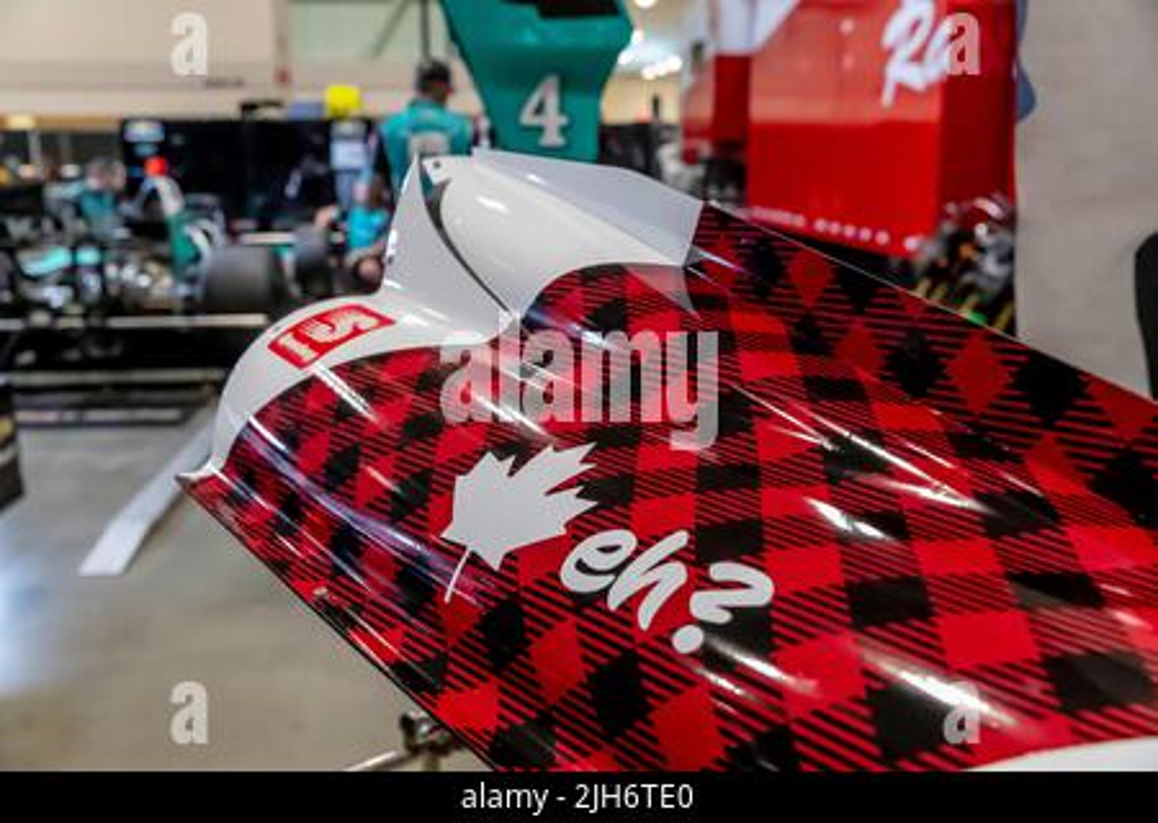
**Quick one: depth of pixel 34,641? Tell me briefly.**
The depth at pixel 34,641 is 16.3 ft.

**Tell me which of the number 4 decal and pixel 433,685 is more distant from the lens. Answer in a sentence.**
Of the two, the number 4 decal and pixel 433,685, the farther is the number 4 decal.

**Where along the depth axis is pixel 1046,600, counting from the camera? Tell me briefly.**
The distance from the camera to pixel 1046,600 is 8.5 ft.

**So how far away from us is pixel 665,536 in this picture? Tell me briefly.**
The range from the camera to pixel 665,536 is 8.8 ft.

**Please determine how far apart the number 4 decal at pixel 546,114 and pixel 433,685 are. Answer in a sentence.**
Measured point to point, the number 4 decal at pixel 546,114 and pixel 433,685 are 6.5 ft apart.

